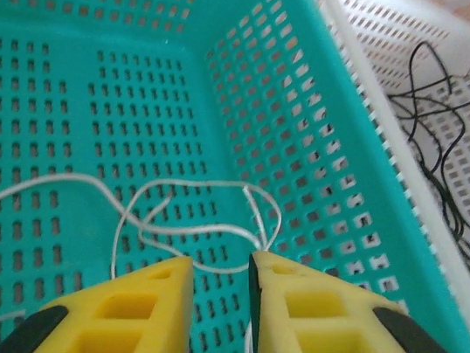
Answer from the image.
**Question:** How far ahead of the fingertips, along the approach axis, is the white basket at <376, 20> (centimetres)?
**Answer:** 26.8 centimeters

**Question:** alignment move for the white basket at <376, 20> (centimetres)?
**Answer:** Right by 14.3 centimeters and up by 3.7 centimeters

**Question:** Looking down the gripper's axis, how far ahead of the tips is the teal basket at <130, 59> (centimetres)?
**Answer:** 19.1 centimeters

